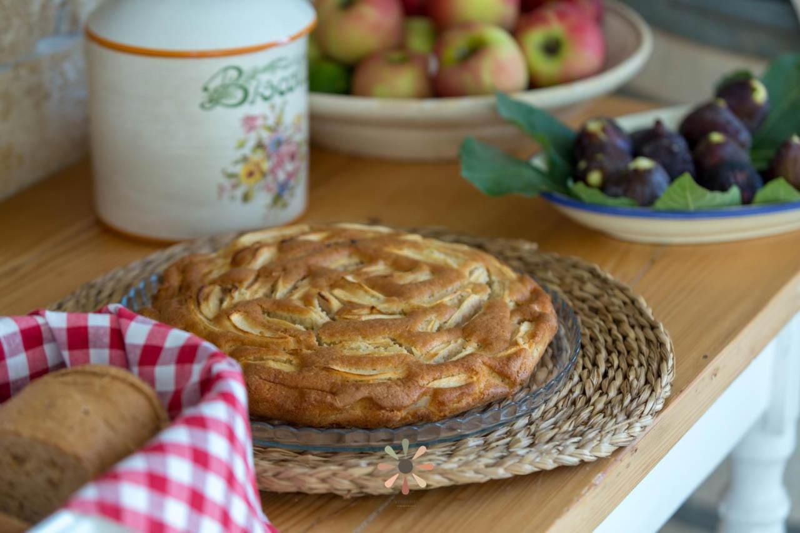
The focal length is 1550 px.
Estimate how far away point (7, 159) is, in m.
1.23
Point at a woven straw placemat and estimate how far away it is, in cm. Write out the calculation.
Position in the image: (522, 445)
Edges: (52, 305), (666, 382)
Apparent size = sqrt((666 - 52)**2 + (382 - 305)**2) = 619 px
True size ~ 37.4 cm
Depth = focal length * true size / apparent size = 1550 * 37.4 / 619 = 93.7 cm
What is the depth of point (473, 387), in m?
0.89
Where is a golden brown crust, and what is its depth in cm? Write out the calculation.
Position in the image: (362, 323)
Edges: (154, 301), (548, 342)
Apparent size = sqrt((548 - 154)**2 + (342 - 301)**2) = 396 px
True size ~ 24.3 cm
Depth = focal length * true size / apparent size = 1550 * 24.3 / 396 = 95.1 cm
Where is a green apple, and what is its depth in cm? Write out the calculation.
Position in the image: (479, 62)
Edges: (436, 57), (525, 65)
Apparent size = sqrt((525 - 436)**2 + (65 - 57)**2) = 89 px
True size ~ 7.4 cm
Depth = focal length * true size / apparent size = 1550 * 7.4 / 89 = 128.9 cm
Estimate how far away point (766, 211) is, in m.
1.12
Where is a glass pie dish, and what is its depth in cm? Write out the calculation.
Position in the image: (420, 432)
Edges: (123, 304), (562, 384)
Apparent size = sqrt((562 - 123)**2 + (384 - 304)**2) = 446 px
True size ~ 25.6 cm
Depth = focal length * true size / apparent size = 1550 * 25.6 / 446 = 89.0 cm
